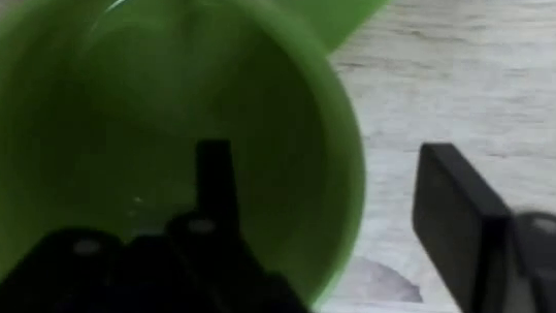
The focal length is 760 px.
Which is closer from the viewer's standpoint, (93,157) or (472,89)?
(93,157)

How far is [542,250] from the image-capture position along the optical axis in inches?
4.93

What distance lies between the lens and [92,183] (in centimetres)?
21.1

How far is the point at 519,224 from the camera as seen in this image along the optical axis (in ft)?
0.438

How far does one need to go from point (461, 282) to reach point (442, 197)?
0.018m

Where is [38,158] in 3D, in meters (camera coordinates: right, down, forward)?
(-0.062, 0.001, 0.190)

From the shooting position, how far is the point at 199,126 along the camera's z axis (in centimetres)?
22.4

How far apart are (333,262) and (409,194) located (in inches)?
4.00

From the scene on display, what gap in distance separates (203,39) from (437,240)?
0.090m

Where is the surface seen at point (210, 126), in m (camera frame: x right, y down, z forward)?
(-0.020, -0.009, 0.224)

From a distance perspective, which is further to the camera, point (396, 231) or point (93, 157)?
point (396, 231)

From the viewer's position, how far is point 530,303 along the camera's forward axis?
0.344 ft

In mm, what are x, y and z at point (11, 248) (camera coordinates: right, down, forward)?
(-58, 20, 162)

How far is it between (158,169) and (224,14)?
0.051 metres

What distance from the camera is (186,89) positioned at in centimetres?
22.1

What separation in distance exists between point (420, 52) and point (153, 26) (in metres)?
0.083

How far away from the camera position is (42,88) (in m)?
0.192

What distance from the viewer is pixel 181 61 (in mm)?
217

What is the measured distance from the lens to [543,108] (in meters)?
0.243

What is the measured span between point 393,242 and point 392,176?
22mm
